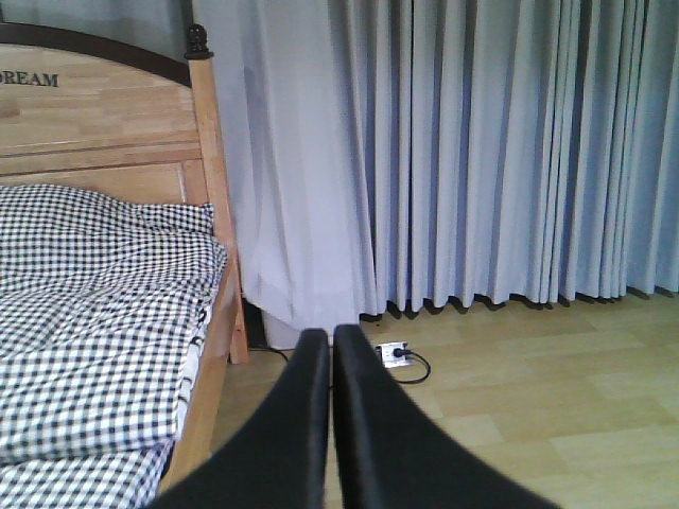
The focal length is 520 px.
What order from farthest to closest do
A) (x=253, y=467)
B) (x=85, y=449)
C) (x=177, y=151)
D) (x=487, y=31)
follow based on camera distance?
1. (x=487, y=31)
2. (x=177, y=151)
3. (x=85, y=449)
4. (x=253, y=467)

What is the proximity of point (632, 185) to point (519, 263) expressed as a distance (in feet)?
1.659

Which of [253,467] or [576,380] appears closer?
[253,467]

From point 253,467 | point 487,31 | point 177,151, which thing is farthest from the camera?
point 487,31

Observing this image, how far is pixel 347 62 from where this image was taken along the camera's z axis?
1775 millimetres

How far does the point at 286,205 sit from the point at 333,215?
169 millimetres

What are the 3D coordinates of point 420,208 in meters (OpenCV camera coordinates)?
(0.339, -0.091, 1.955)

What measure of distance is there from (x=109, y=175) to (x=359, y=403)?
170.5 centimetres

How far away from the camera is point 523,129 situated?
1911 millimetres

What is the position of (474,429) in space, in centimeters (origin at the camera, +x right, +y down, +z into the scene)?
(41.1, 55.8, 150.3)

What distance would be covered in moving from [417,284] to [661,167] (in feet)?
3.297

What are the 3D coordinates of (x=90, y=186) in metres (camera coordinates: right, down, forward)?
(-0.736, -0.145, 1.637)

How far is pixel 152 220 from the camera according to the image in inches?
63.46

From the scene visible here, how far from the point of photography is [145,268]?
4.541 ft

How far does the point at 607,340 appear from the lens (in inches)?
74.66

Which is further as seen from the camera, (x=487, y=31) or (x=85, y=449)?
(x=487, y=31)

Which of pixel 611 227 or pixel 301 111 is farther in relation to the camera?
pixel 611 227

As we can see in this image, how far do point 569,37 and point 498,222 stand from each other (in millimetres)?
683

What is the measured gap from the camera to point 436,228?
201.6cm

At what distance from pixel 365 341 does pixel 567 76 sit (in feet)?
6.626

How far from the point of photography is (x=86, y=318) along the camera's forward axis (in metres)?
1.052

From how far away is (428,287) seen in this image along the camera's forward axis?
83.58 inches

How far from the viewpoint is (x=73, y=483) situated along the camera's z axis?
2.463 ft
